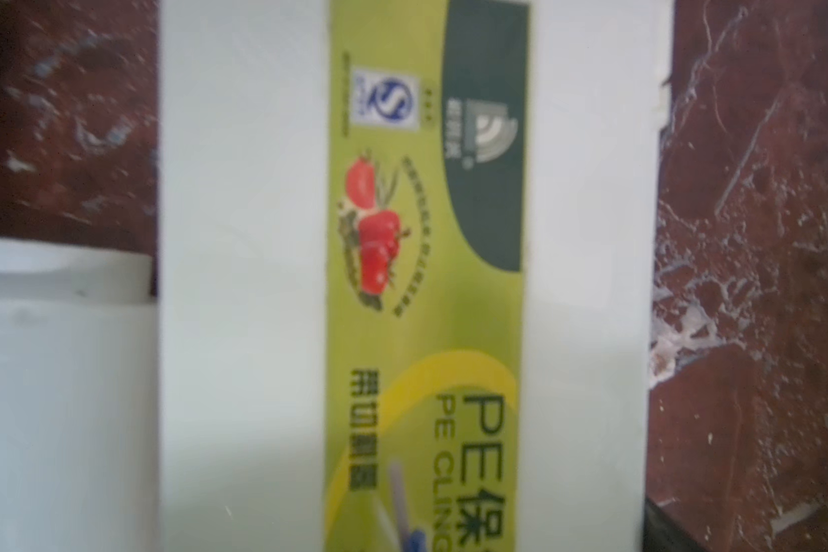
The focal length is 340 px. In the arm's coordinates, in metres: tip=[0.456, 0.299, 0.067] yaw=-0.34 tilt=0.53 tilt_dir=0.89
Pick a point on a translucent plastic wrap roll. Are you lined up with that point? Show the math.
Translucent plastic wrap roll: pixel (57, 362)
Spot straight below the gripper: (412, 428)
Gap right in the image ≈ -0.092 m
Gap up in the image ≈ 0.034 m
Image right, in the arm's axes = (cos(yaw), sin(yaw)) = (cos(-0.34), sin(-0.34)) = (0.943, -0.333)
Image up, in the arm's axes = (-sin(yaw), cos(yaw)) = (0.333, 0.943)
Move = gap right × image right + gap up × image up = -0.092 × (0.943, -0.333) + 0.034 × (0.333, 0.943) = (-0.075, 0.063) m
New position = tip + move = (0.456, 0.299) + (-0.075, 0.063) = (0.381, 0.362) m
Length of the move = √((-0.075)² + 0.063²) = 0.098 m
Lined up (within 0.02 m)? 0.098 ≥ 0.02, so no
